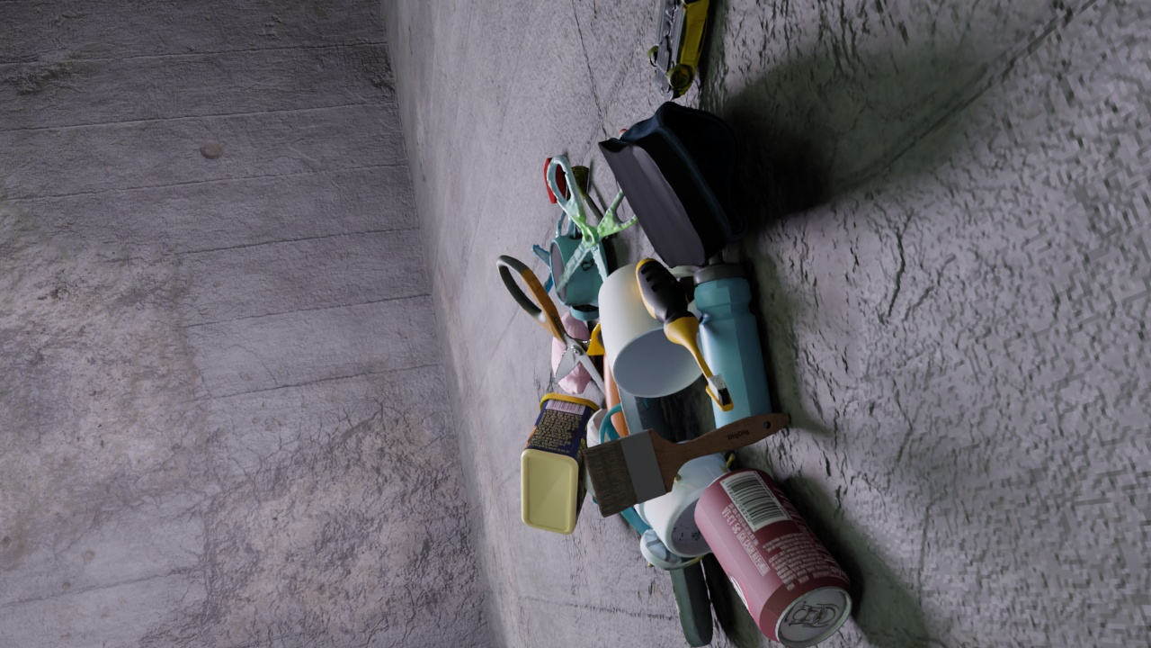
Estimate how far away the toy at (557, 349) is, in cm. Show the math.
Opposite edges: (568, 313), (570, 395)
Actual size across the line of sight ≈ 9.8 cm
Size in the image = √((570 − 568)² + (395 − 313)²) = 82 px
Focal length ≈ 830 px
Distance = focal length × actual size / size in the image = 830 × 9.8 / 82 = 99.2 cm
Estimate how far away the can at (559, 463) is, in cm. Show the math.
Opposite edges: (565, 394), (544, 530)
Actual size across the line of sight ≈ 16.7 cm
Size in the image = √((565 − 544)² + (530 − 394)²) = 138 px
Distance = focal length × actual size / size in the image = 830 × 16.7 / 138 = 100.4 cm
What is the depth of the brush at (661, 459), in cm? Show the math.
Opposite edges: (591, 484), (789, 418)
Actual size across the line of sight ≈ 13.7 cm
Size in the image = √((789 − 591)² + (484 − 418)²) = 209 px
Distance = focal length × actual size / size in the image = 830 × 13.7 / 209 = 54.4 cm
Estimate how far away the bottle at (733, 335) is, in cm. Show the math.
Opposite edges: (716, 263), (744, 418)
Actual size across the line of sight ≈ 11.1 cm
Size in the image = √((744 − 716)² + (418 − 263)²) = 158 px
Distance = focal length × actual size / size in the image = 830 × 11.1 / 158 = 58.3 cm
